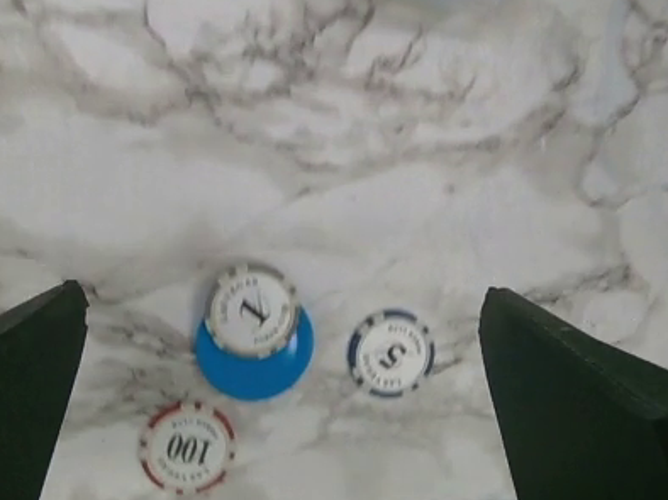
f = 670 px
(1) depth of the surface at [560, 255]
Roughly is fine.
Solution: Roughly 13 inches
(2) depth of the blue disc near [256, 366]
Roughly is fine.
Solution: Roughly 11 inches
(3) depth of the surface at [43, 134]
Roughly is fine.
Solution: Roughly 10 inches
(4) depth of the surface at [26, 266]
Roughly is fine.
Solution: Roughly 10 inches
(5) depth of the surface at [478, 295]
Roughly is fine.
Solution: Roughly 12 inches
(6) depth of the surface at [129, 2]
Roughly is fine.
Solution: Roughly 10 inches
